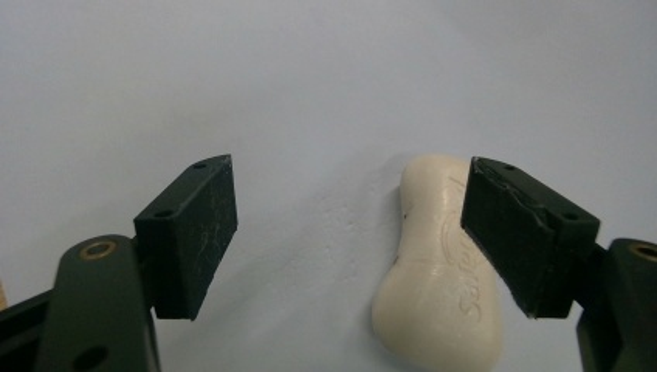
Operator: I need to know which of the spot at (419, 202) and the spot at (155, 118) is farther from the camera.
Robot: spot at (155, 118)
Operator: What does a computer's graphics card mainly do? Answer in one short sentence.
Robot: It produces the images that are shown on the screen.
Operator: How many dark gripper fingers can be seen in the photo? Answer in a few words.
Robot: Two gripper fingers
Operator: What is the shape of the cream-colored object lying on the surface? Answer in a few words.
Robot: Rounded, with a narrower waist
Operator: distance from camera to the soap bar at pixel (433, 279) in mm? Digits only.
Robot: 125
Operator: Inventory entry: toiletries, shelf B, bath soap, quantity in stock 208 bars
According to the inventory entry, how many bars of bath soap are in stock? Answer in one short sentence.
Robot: There are 208 bars of bath soap in stock.
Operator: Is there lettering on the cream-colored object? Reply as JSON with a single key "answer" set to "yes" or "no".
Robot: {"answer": "yes"}
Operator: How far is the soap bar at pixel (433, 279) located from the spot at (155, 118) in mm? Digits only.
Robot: 150
